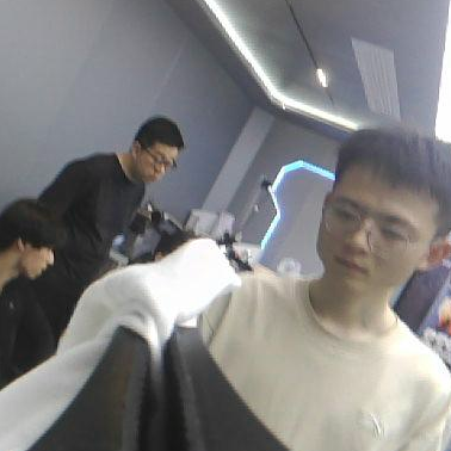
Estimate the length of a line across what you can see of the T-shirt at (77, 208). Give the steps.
Real span: about 33.5 cm
Edge pixels: (45, 189), (119, 233)
Apparent span = sqrt((119 - 45)^2 + (233 - 189)^2) = 86 px
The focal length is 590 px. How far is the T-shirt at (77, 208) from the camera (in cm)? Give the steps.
Depth = focal length * real span / apparent span = 590 * 33.5 / 86 = 229.8 cm
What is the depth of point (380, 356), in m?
0.81
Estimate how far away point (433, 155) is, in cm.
71.1
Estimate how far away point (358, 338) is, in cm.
81.5
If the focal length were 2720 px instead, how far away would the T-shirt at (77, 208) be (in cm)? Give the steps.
Depth = focal length * real span / apparent span = 2720 * 33.5 / 86 = 1059.5 cm
